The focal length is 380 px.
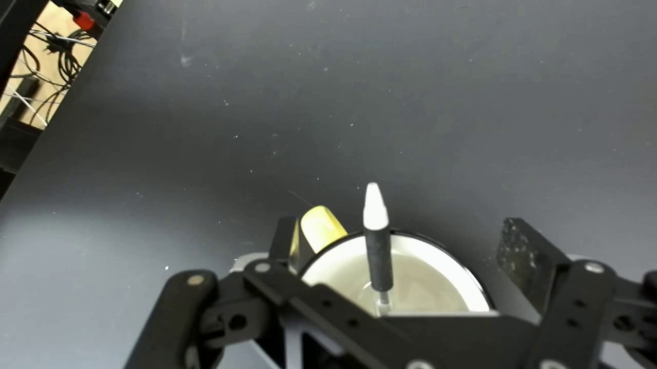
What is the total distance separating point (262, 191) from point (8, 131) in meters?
0.382

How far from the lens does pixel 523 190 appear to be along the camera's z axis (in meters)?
0.240

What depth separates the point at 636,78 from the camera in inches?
9.52

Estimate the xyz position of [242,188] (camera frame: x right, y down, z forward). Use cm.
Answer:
(-6.9, 0.2, 29.4)

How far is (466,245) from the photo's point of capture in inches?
9.42

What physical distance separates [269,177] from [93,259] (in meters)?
0.166

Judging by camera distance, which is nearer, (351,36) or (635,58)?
(635,58)

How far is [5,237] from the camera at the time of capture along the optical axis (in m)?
0.345

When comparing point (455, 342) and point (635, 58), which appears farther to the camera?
point (635, 58)

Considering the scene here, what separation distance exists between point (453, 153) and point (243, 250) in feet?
0.545

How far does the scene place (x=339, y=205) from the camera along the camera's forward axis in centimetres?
26.9

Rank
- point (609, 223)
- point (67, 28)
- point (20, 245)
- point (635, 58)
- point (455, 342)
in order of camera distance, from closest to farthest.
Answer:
point (455, 342) → point (609, 223) → point (635, 58) → point (20, 245) → point (67, 28)

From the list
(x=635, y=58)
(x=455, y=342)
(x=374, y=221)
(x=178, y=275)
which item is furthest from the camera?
(x=635, y=58)

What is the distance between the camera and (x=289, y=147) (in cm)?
29.3

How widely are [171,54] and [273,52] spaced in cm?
10.7

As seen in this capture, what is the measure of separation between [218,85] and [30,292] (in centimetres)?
23.8

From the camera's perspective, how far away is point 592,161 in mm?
234

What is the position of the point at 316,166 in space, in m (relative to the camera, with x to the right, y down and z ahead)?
(-0.010, -0.015, 0.282)

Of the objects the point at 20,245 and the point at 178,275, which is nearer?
the point at 178,275

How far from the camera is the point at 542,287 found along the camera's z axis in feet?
0.429

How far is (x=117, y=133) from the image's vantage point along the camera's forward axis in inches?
13.63

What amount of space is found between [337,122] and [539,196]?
147 millimetres

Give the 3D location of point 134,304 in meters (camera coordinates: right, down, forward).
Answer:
(-0.151, 0.091, 0.289)
